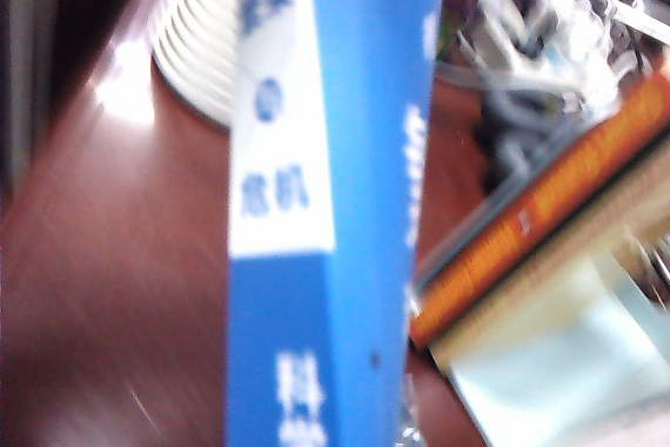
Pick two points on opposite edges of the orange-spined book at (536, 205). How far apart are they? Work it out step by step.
Real size ≈ 2.4 cm
Edges: (523, 191), (555, 227)
Size in pixels = √((555 - 523)² + (227 - 191)²) = 48 px
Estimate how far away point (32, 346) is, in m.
0.242
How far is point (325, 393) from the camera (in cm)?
6.5
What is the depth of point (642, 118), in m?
0.219
